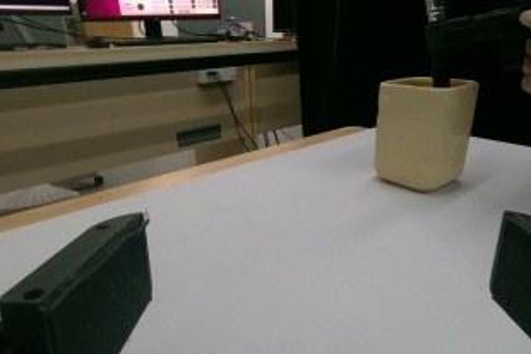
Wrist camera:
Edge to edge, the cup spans 9.4 cm.
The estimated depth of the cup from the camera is 36.4 cm.
